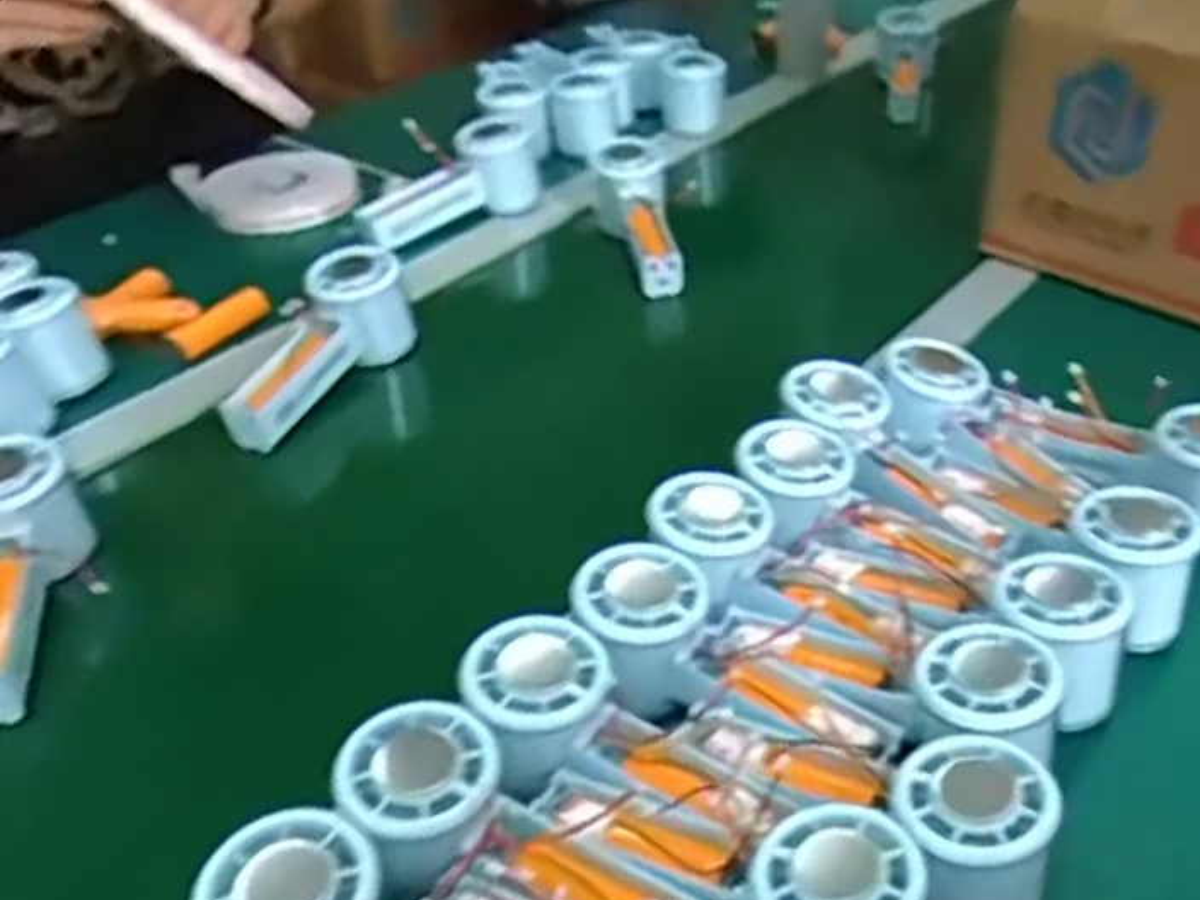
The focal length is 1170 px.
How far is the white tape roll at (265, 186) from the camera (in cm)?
93.7
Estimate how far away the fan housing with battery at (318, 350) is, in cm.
72.4
